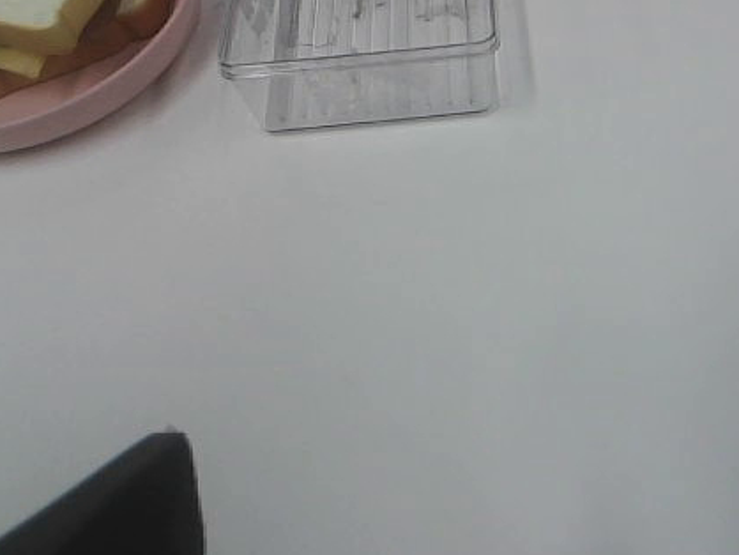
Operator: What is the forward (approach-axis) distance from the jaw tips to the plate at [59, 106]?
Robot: The forward distance from the fingertips along the approach axis to the plate is 13.2 inches.
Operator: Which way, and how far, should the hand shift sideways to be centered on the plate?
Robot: The sideways correction needed to align the end effector with the plate is 8.2 inches left.
